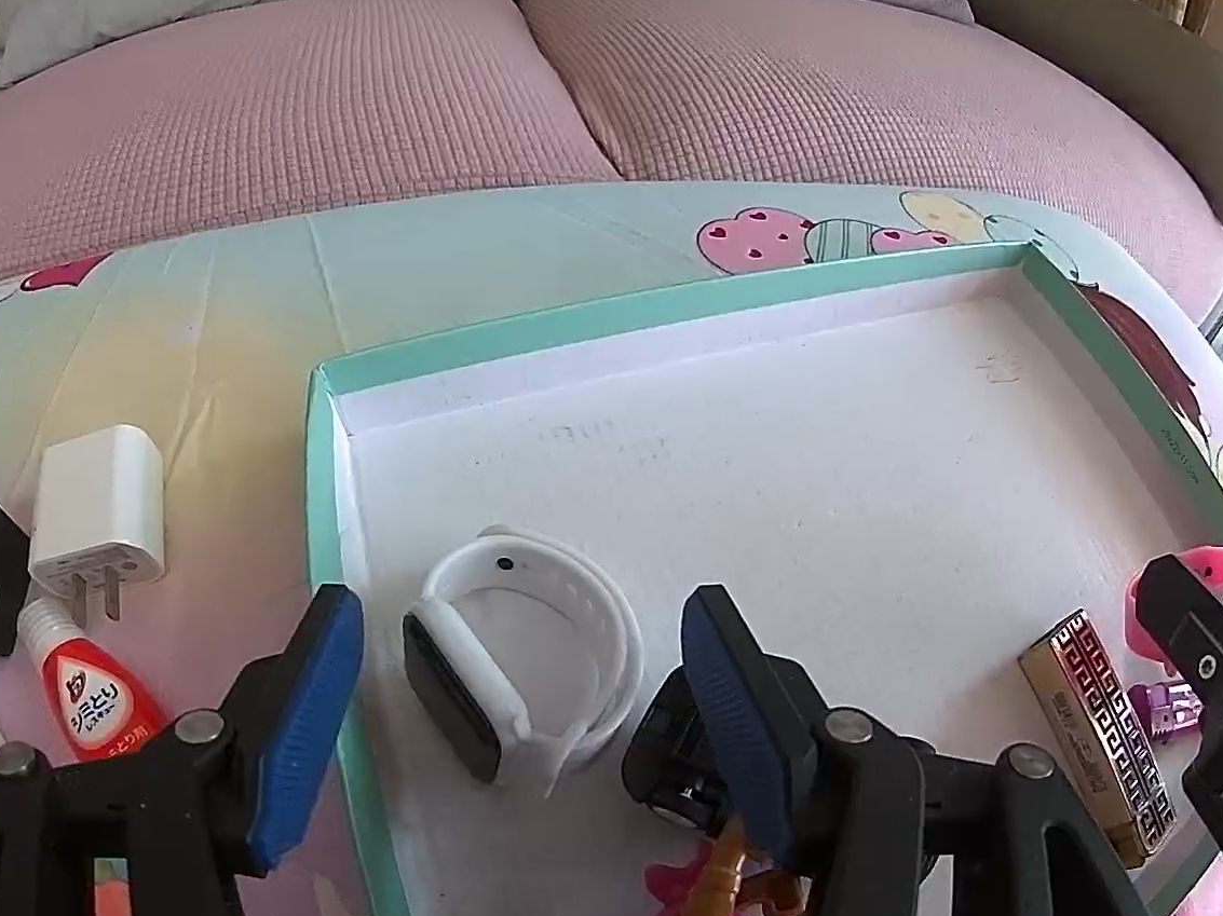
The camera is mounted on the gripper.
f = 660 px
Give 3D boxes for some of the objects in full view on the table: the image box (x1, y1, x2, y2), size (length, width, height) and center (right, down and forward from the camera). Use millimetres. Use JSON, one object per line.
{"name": "white power adapter", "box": [29, 424, 165, 626], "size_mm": [49, 43, 22], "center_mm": [-146, 22, 150]}

